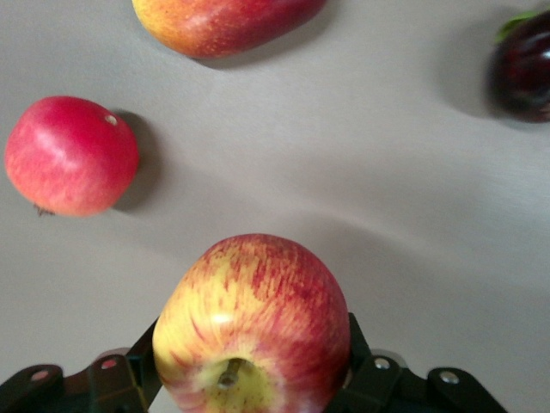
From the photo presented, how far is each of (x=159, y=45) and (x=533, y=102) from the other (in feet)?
0.791

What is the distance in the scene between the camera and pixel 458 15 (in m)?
0.210

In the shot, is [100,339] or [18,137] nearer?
[18,137]

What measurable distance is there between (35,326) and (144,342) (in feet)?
0.880

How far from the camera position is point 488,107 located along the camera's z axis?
218 mm

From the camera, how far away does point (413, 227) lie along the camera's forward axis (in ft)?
0.790

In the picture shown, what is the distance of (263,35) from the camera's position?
0.656 ft

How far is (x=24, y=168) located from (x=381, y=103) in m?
0.231

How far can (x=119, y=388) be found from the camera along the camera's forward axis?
93mm

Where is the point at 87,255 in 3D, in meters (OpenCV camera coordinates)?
(-0.167, 0.040, 0.290)

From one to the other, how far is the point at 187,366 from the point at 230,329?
0.071 ft

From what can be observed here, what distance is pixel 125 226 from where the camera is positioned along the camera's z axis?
277 millimetres

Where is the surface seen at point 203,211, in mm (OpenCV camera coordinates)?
(-59, 1, 263)

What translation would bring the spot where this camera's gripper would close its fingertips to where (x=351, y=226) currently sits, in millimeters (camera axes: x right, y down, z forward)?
(65, -50, 83)

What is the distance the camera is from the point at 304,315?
111 mm

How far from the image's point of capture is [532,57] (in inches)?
6.62

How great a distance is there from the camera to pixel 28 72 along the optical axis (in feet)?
0.862

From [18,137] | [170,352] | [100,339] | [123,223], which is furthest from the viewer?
[100,339]

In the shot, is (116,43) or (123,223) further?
(123,223)

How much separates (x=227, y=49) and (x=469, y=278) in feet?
0.758

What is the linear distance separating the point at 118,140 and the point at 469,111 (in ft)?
0.762

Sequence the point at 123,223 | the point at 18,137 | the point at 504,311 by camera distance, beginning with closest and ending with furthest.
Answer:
the point at 18,137
the point at 504,311
the point at 123,223

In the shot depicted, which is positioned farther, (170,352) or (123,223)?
(123,223)

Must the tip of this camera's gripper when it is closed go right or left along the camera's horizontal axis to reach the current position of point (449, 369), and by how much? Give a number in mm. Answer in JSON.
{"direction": "right", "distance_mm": 65}

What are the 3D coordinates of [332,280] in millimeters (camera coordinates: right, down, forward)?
(21, 27, 129)

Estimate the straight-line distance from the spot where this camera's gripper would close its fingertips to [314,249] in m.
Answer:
0.104

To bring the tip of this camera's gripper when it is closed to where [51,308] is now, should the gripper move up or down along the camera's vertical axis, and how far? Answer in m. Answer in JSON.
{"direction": "down", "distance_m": 0.029}
